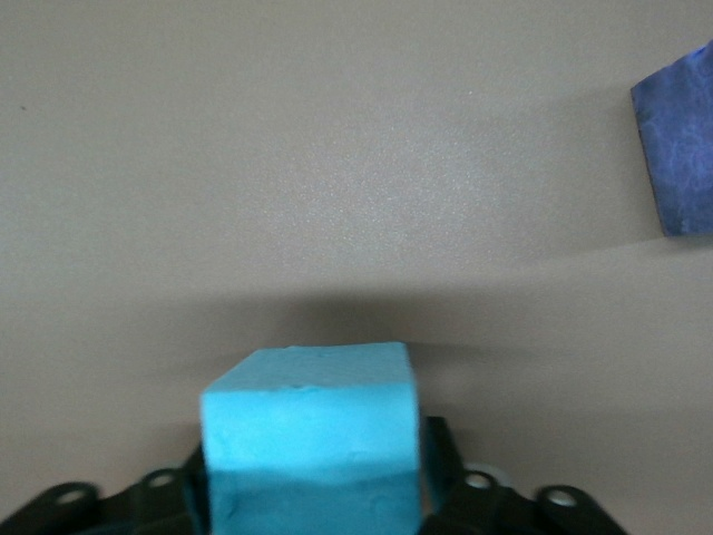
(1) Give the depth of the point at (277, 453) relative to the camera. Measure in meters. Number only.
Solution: 0.112
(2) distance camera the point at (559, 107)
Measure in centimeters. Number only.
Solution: 16.6
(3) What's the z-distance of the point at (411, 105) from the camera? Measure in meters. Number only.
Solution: 0.167
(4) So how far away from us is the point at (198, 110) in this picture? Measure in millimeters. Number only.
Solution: 170
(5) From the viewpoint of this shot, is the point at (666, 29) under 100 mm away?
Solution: no
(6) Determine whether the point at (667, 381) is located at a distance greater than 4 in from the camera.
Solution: yes
